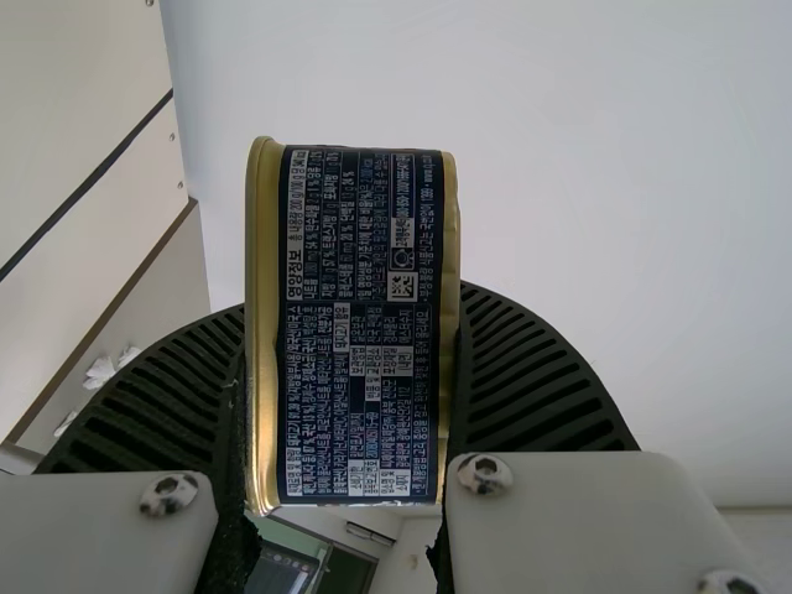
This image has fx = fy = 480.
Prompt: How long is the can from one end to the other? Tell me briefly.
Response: It's about 8.0 cm long.

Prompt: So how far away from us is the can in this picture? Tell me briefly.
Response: Depth: 10.4 cm.

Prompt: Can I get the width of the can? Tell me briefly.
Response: 4.6 cm, roughly.

